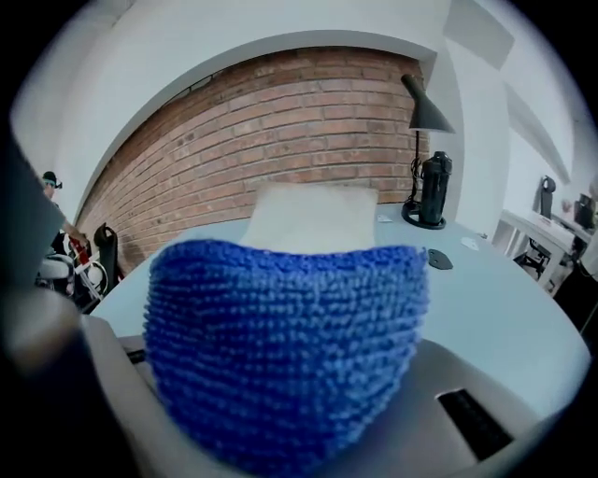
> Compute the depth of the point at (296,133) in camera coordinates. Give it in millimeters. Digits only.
467
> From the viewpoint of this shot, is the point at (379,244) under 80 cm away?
Yep
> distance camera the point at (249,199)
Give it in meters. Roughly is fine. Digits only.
0.60
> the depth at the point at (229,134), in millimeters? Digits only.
473
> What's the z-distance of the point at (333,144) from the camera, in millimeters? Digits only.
478
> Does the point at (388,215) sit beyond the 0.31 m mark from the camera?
Yep
